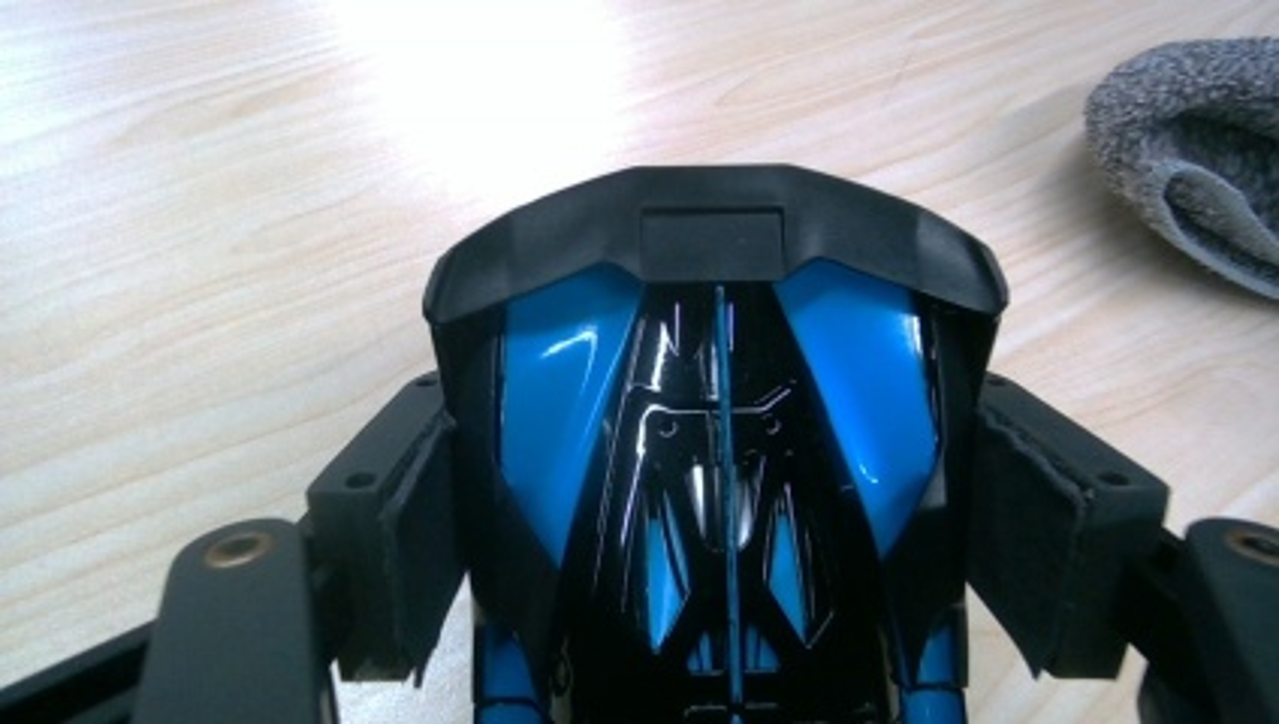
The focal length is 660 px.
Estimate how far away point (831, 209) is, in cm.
7.8
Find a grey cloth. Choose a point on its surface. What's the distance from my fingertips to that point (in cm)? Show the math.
Where the fingertips would meet: at (696, 406), depth ≈ 11.4 cm
Grey cloth: at (1183, 107), depth ≈ 19.2 cm
Forward = object depth − fingertip depth = 19.2 − 11.4 = 7.8 cm
Right of the fingertips ≈ 15.1 cm
Down from the fingertips ≈ -8.3 cm
Straight-line distance = √(forward² + right² + down²) = √(7.8² + 15.1² + (-8.3)²) = 18.9 cm
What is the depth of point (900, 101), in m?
0.25
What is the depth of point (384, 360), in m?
0.17
